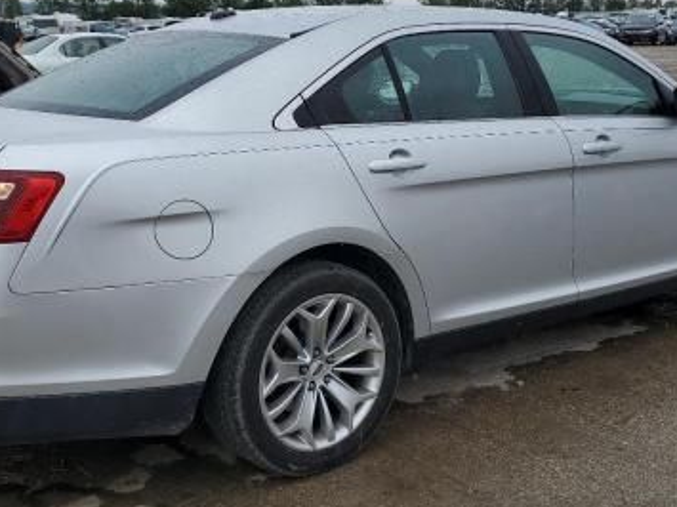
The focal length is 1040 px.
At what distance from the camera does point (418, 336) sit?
12.7 feet

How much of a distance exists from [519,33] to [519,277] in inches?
41.5

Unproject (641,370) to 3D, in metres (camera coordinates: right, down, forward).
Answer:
(1.36, 0.52, 4.65)

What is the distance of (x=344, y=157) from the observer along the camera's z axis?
3551 millimetres

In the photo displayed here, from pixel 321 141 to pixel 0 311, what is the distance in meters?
1.20

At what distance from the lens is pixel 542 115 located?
4.27 meters

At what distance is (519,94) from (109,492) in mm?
2217

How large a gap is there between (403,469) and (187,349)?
3.13 feet

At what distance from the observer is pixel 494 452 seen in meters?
3.81

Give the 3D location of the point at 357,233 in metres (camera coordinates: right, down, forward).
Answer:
(0.07, -0.07, 3.54)

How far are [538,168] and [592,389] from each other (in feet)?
3.30

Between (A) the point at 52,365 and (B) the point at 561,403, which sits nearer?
(A) the point at 52,365

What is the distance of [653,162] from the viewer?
463cm

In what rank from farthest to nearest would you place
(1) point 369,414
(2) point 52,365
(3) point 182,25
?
(3) point 182,25 → (1) point 369,414 → (2) point 52,365

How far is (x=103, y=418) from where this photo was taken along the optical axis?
3.15m

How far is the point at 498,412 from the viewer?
13.7 feet

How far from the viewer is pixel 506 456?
12.4 feet

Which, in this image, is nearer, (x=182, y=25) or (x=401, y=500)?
(x=401, y=500)

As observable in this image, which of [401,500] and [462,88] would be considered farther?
[462,88]

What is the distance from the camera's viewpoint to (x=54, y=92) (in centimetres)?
397

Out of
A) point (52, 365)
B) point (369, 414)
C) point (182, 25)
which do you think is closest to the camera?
point (52, 365)

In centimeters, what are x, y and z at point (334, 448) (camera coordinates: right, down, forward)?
(-1, 67, 362)

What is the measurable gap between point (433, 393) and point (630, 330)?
1.36 meters
